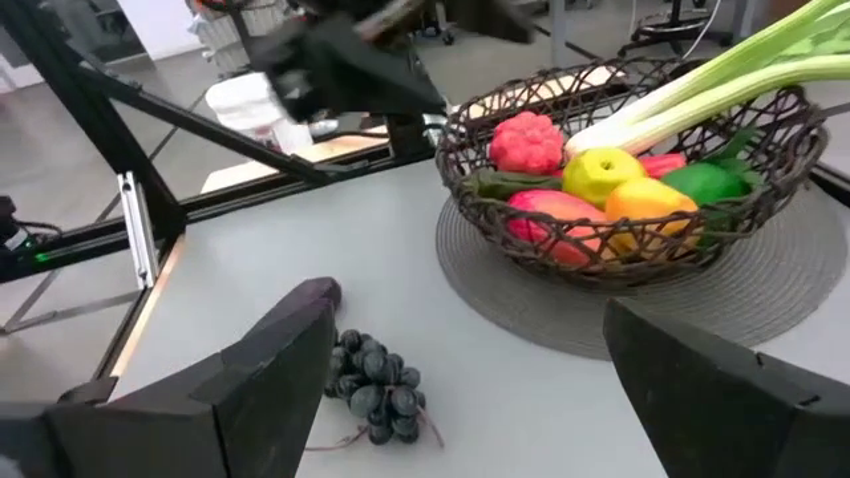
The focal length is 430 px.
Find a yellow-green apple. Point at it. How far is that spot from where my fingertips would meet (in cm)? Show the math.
Where the fingertips would meet: at (468, 313), depth ≈ 10.9 cm
Yellow-green apple: at (602, 170), depth ≈ 37.8 cm
Forward = object depth - fingertip depth = 37.8 - 10.9 = 26.9 cm
Right of the fingertips ≈ 14.5 cm
Down from the fingertips ≈ -8.0 cm
Straight-line distance = √(forward² + right² + down²) = √(26.9² + 14.5² + (-8.0)²) = 31.6 cm
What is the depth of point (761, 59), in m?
0.360
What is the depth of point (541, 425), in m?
0.296
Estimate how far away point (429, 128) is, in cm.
59.9
